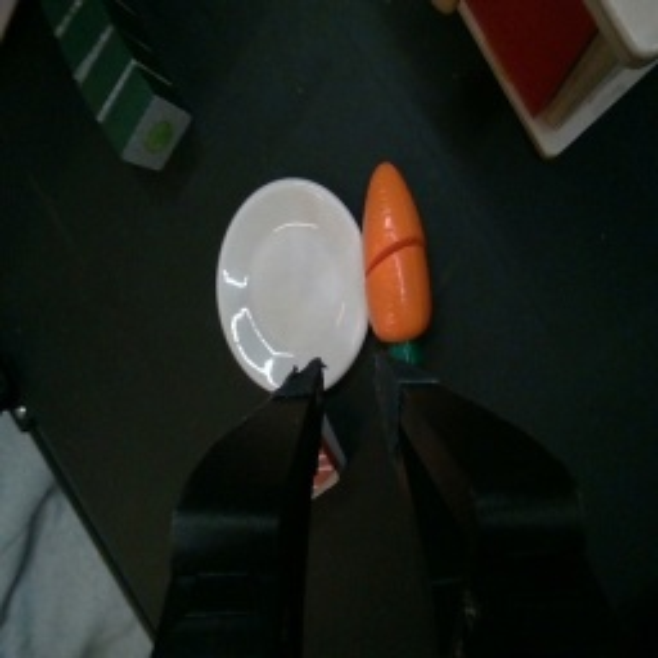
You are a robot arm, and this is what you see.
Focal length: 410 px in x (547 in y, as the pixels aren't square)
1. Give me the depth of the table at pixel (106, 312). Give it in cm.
Around 27.2 cm.
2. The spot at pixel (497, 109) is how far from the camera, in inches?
Around 8.1 in.
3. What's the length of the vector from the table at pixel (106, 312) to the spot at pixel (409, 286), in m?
Around 0.204 m.
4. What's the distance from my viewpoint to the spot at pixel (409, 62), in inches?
Around 8.5 in.
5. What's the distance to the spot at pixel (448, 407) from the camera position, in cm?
Around 10.0 cm.
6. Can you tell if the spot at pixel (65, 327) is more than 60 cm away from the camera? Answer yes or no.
No.
